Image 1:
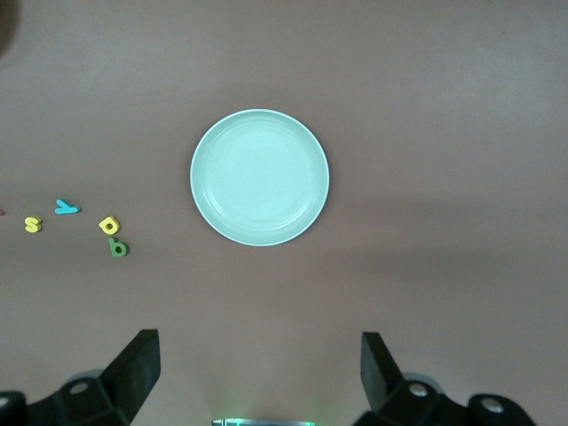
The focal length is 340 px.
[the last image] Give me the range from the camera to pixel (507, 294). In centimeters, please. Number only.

56.5

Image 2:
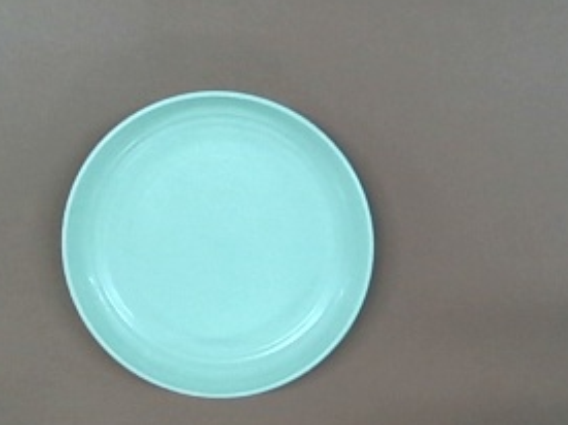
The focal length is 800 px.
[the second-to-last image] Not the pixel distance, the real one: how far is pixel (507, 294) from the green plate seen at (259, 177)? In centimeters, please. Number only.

45.1

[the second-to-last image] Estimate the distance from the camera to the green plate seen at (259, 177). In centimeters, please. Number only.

50.9

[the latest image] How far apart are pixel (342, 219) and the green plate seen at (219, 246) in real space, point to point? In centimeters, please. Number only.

8.2

